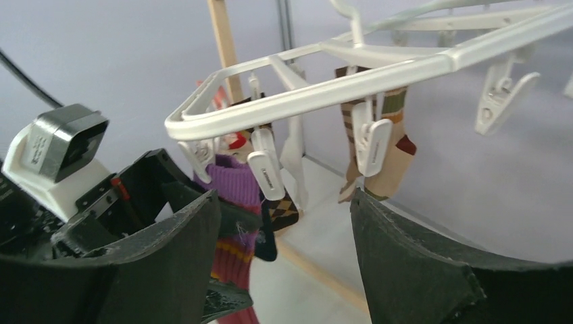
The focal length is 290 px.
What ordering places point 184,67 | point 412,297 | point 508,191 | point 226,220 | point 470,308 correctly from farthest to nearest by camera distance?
point 184,67
point 508,191
point 226,220
point 412,297
point 470,308

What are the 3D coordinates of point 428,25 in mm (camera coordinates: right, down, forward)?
(167, -163, 345)

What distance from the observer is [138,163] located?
25.2cm

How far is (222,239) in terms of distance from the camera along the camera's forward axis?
0.948ft

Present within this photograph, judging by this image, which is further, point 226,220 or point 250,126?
point 226,220

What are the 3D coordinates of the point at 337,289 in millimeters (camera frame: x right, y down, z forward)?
(101, 265, 605)

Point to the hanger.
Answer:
(325, 88)

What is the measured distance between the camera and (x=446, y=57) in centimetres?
19.1

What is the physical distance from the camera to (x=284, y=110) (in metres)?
0.19

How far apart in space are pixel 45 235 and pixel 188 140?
137 millimetres

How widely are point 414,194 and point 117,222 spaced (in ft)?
2.36

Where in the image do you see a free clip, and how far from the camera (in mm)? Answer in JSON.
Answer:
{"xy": [499, 94], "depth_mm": 218}

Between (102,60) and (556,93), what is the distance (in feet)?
2.86

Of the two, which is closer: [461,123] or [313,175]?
[461,123]

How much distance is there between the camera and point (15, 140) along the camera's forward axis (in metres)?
0.18

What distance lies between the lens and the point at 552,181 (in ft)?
1.69

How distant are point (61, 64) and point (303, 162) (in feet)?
2.29

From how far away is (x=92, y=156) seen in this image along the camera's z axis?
21.1 cm

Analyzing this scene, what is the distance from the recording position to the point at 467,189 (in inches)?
25.46
